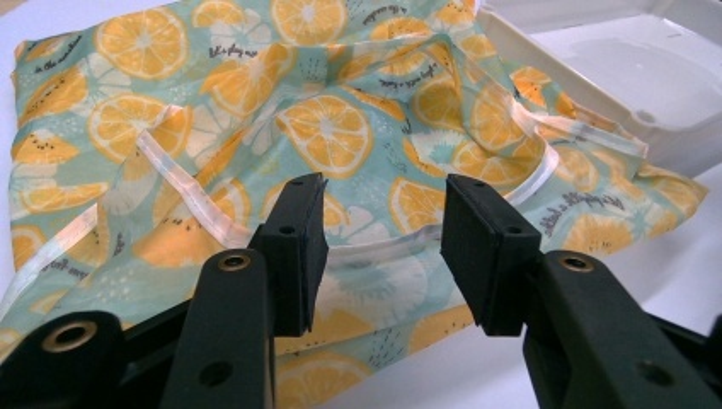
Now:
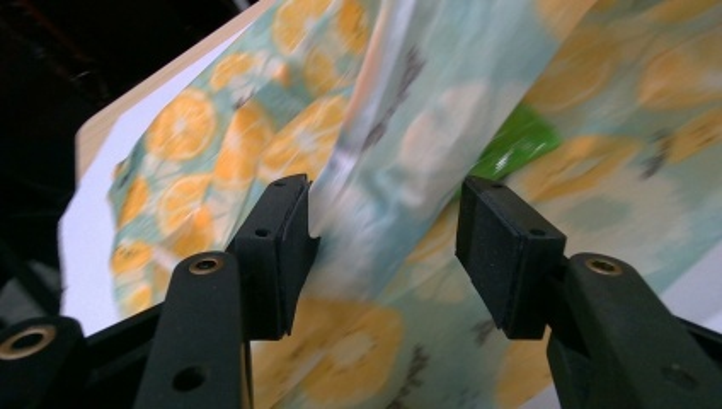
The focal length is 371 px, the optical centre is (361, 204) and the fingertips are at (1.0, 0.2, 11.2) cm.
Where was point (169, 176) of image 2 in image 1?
[116, 86]
